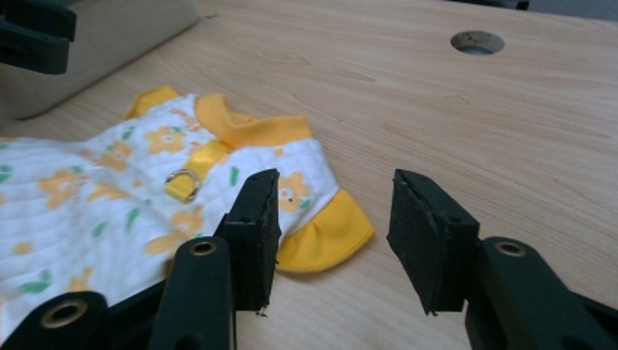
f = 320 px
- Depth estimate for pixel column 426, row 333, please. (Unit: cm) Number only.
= 15.2
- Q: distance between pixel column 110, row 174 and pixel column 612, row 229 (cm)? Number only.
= 31.1
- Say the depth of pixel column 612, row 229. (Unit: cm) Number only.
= 17.6
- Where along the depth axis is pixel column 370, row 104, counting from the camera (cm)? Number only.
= 26.9
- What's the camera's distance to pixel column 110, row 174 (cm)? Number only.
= 21.8
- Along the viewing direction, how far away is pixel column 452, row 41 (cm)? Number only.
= 32.1
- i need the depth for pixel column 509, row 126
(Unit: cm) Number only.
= 23.6
